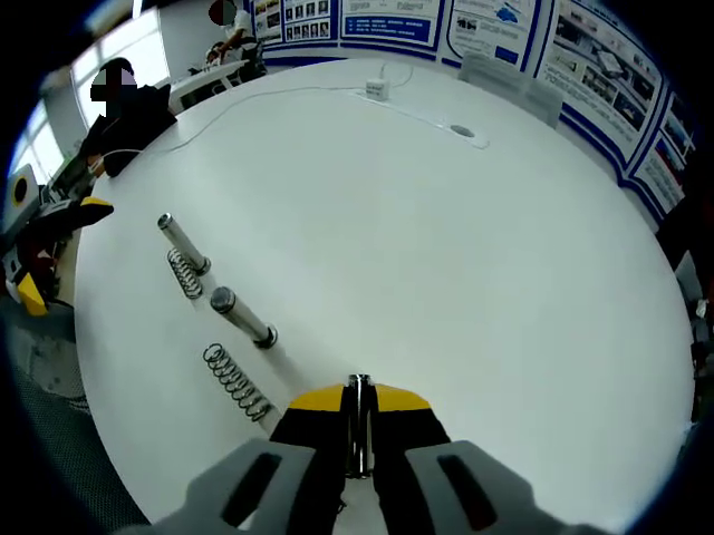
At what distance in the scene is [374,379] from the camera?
0.125 m

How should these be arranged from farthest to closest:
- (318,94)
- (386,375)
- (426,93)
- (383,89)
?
(426,93) → (318,94) → (383,89) → (386,375)

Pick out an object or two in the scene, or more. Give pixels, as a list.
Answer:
- pin [357, 428]

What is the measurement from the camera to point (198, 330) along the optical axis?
0.432 ft

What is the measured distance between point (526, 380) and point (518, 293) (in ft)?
0.225

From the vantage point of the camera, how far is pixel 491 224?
7.52 inches

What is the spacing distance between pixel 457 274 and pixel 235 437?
185mm

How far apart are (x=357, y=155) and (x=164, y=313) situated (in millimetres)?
241

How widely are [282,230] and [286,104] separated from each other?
327mm

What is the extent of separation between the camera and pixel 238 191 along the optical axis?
201 millimetres

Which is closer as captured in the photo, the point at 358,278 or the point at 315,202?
the point at 358,278

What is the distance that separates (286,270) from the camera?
6.23 inches

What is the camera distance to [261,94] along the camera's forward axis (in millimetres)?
385

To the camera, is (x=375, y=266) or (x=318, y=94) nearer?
(x=375, y=266)

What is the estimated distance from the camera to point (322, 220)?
0.597 feet

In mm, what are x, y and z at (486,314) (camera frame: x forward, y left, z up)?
(147, -88, -27)

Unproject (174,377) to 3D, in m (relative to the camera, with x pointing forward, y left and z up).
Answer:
(0.113, 0.129, -0.070)

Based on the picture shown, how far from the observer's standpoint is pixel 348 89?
1.232ft
